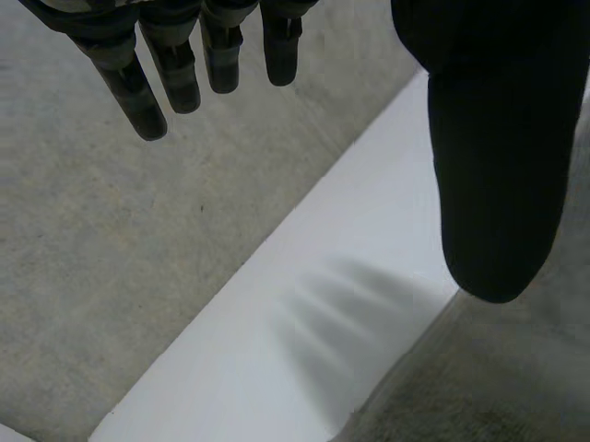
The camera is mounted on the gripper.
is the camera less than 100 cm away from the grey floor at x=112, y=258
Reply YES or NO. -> YES
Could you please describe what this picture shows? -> Dark robotic fingers hang over a long white surface with a mottled grey area on either side of it.
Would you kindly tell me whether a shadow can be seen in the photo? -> Yes, it can.
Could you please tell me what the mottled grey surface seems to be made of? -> Probably concrete
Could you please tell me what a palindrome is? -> A palindrome is a word or phrase that reads the same forwards and backwards, such as "level".
